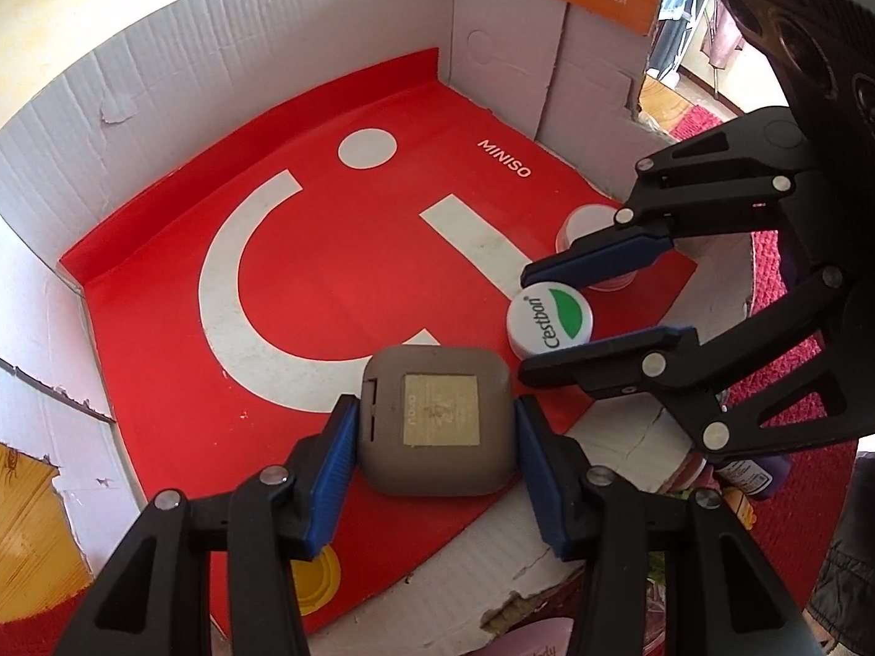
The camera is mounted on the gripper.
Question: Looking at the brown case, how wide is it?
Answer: ~4.5 centimetres

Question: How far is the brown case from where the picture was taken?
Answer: ~10.4 centimetres

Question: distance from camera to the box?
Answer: ~10.9 centimetres

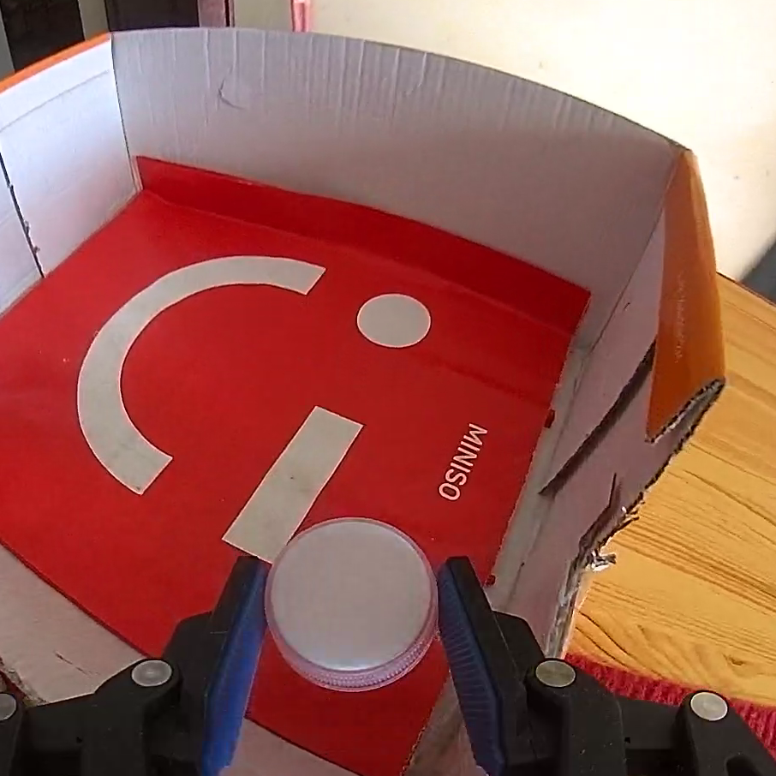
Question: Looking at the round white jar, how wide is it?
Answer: ~3.7 centimetres

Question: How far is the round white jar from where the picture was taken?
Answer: ~10.7 centimetres

